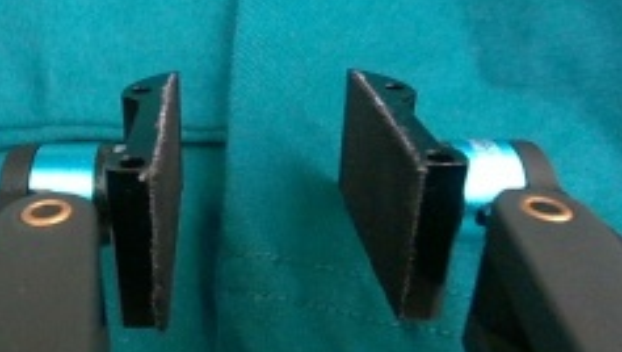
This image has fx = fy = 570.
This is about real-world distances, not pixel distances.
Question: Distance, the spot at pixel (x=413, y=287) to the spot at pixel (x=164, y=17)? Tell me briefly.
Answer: Somewhere around 9.1 centimeters.

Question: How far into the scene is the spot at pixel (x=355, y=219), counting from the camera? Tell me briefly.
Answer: About 10.9 centimeters.

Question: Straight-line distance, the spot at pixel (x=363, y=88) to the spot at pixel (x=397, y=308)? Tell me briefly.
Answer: Roughly 3.7 centimeters.

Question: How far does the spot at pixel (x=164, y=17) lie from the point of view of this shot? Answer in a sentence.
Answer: I'd say 13.8 centimeters.

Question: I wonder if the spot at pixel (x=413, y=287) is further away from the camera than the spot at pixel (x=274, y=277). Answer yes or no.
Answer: No

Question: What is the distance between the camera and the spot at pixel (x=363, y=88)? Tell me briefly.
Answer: About 10.2 centimeters.

